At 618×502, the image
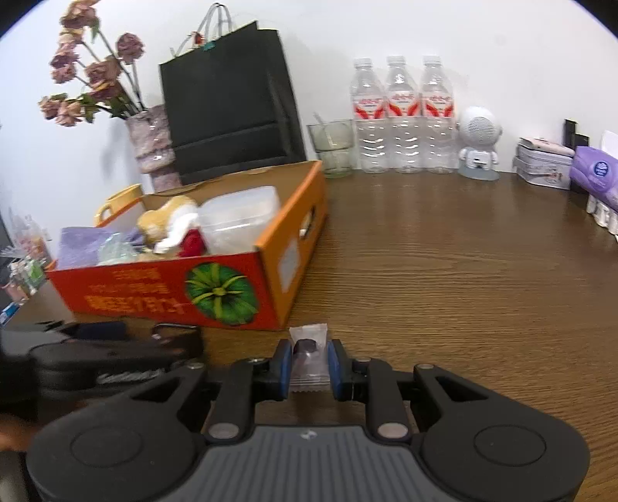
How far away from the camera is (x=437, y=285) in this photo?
0.223 meters

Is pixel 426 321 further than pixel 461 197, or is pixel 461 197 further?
pixel 461 197

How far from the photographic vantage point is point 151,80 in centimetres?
52.8

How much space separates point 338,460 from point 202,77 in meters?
0.594

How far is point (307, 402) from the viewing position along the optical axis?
158mm

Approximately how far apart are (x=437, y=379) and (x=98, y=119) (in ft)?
3.492

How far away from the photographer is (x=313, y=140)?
51.4cm

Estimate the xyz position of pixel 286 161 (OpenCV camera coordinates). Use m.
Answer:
(-0.041, -0.207, 0.479)

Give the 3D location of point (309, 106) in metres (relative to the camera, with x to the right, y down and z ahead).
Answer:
(0.001, -0.348, 0.510)

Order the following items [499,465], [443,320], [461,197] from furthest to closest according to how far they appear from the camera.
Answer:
[461,197], [443,320], [499,465]

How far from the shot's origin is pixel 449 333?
0.591 ft

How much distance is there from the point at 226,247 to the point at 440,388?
0.191 m

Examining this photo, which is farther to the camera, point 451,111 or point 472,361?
point 451,111

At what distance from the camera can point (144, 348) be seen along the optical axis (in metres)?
0.137

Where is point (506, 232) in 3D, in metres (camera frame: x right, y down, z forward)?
(0.226, -0.052, 0.272)

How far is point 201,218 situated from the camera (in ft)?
0.735

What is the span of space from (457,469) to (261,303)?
167 millimetres

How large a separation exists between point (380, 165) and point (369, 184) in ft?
0.267

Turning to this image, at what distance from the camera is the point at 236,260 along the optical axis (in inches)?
6.87

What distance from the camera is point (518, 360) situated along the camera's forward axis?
0.479 feet

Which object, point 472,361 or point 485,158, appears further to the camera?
point 485,158

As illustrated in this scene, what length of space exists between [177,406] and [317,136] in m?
0.543

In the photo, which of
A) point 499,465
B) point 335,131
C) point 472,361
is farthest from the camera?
point 335,131
